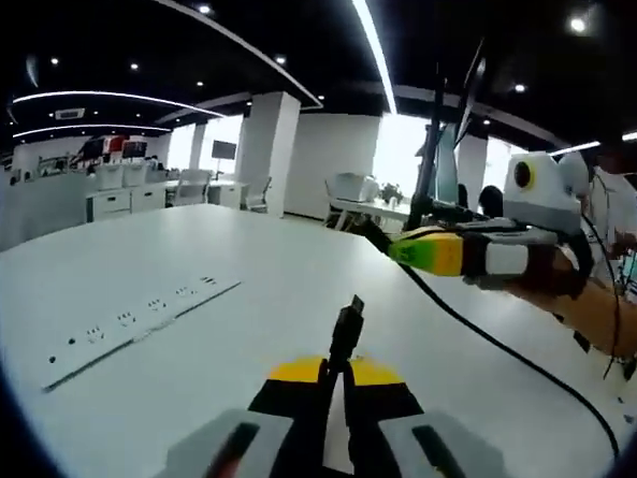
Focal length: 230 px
the spot at pixel (406, 301) camera depth:
0.30 m
the spot at pixel (314, 295) camera depth:
0.28 m
the spot at pixel (154, 196) camera depth:
1.73 m
the spot at pixel (292, 117) camera depth:
4.02 m
the spot at pixel (472, 187) camera depth:
3.89 m
